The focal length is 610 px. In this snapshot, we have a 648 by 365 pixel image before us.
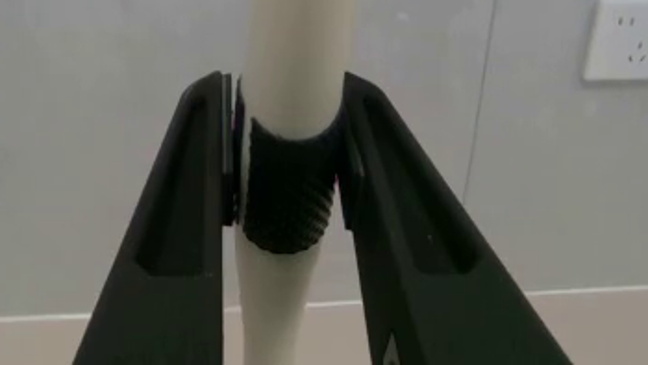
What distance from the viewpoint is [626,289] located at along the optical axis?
0.831 meters

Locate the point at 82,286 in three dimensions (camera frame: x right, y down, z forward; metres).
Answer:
(-0.277, 0.120, 0.681)

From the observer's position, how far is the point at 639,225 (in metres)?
0.790

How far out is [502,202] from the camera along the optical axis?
732mm

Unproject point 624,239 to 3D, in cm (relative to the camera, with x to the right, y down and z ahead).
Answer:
(36.0, 6.7, 80.0)

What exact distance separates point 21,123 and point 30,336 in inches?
9.53

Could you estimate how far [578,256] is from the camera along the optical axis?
0.803m

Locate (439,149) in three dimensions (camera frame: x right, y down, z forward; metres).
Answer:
(0.121, -0.036, 0.667)

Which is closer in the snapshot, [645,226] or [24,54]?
[24,54]

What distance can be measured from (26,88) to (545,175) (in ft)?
1.862

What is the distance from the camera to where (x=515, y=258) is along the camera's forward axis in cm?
76.7

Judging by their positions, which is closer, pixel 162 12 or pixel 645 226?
pixel 162 12

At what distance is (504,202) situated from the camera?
0.733m

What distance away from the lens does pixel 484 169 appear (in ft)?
2.307

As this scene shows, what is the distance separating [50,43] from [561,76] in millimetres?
520

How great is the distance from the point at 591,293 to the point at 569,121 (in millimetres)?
245

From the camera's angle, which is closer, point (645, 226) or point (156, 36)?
point (156, 36)

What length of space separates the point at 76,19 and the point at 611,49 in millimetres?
535

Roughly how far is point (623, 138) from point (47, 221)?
2.095ft

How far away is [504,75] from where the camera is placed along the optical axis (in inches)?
25.65

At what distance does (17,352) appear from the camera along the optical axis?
63.0 cm
